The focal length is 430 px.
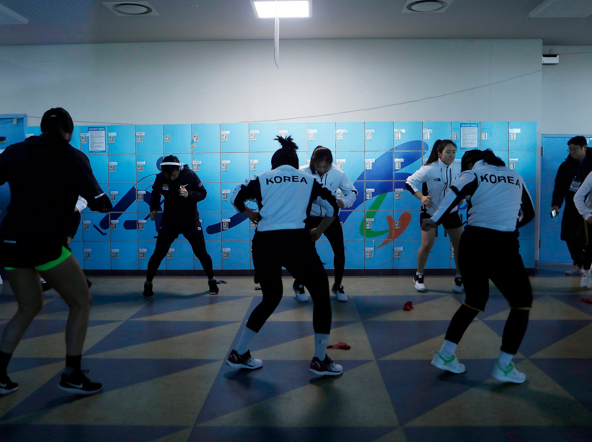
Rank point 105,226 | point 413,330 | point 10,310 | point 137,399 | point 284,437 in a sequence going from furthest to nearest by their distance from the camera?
1. point 105,226
2. point 10,310
3. point 413,330
4. point 137,399
5. point 284,437

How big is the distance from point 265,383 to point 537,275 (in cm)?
468

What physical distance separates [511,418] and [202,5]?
467 cm

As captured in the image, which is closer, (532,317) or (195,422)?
(195,422)

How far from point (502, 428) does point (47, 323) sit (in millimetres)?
3530

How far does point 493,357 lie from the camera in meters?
2.92

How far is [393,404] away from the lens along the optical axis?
229 centimetres

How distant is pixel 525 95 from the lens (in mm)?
5879

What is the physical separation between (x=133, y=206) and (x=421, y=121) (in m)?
4.09

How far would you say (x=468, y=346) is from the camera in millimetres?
3139

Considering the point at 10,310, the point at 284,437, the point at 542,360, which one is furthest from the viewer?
the point at 10,310

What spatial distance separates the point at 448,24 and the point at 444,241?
2747 millimetres

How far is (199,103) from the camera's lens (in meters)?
5.90

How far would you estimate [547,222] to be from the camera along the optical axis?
6410 mm

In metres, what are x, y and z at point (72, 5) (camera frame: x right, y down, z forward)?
(-2.40, -2.31, 4.67)

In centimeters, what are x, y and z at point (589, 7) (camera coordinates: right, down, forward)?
(322, -234, 477)

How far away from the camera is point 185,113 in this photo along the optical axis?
19.4ft

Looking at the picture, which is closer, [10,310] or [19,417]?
[19,417]

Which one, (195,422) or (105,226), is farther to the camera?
(105,226)

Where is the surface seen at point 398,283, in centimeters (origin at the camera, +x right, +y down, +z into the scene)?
(127, 77, 536)

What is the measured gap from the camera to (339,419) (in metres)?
2.14

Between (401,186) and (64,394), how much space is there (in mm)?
4604

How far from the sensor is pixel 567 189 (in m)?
5.52
